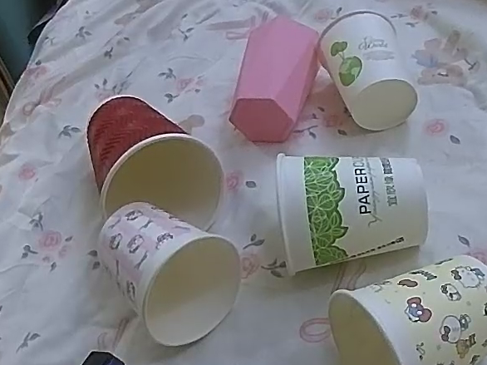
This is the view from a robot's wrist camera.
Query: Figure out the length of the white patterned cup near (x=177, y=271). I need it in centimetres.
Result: about 8.9 centimeters
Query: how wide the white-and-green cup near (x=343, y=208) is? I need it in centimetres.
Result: about 5.7 centimeters
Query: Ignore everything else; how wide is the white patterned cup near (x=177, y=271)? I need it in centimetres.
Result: about 6.2 centimeters
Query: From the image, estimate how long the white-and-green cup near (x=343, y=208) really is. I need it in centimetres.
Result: about 8.2 centimeters
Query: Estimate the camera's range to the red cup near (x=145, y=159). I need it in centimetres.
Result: about 30.3 centimeters
